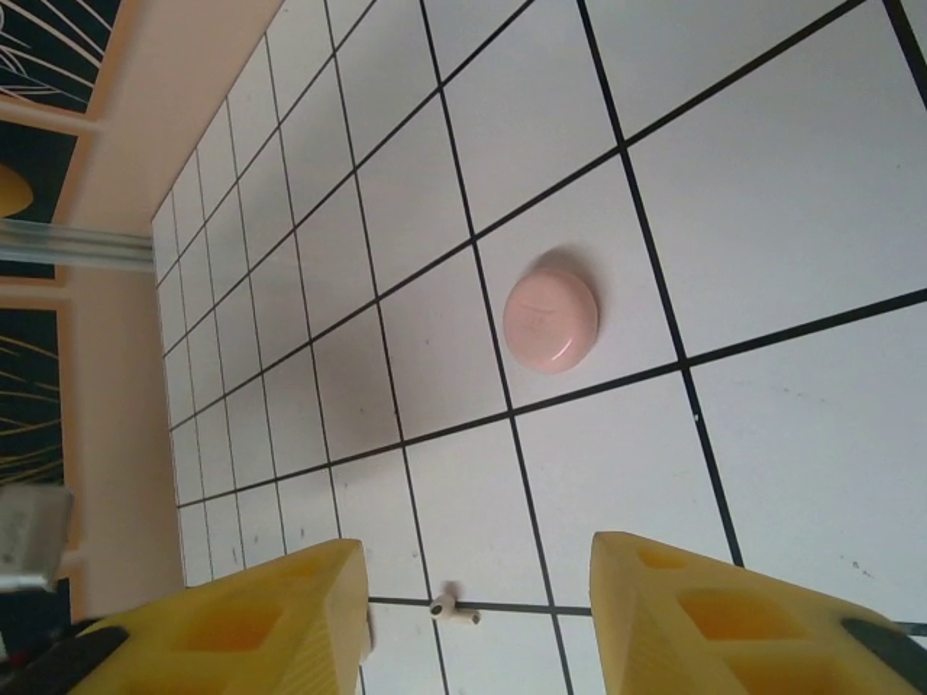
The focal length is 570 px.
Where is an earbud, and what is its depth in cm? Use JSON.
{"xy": [452, 613], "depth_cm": 33.5}
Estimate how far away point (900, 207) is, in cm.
18.0
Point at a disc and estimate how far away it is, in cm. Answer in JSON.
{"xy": [549, 320], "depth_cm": 26.0}
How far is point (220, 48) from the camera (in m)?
0.534
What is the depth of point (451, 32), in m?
0.337
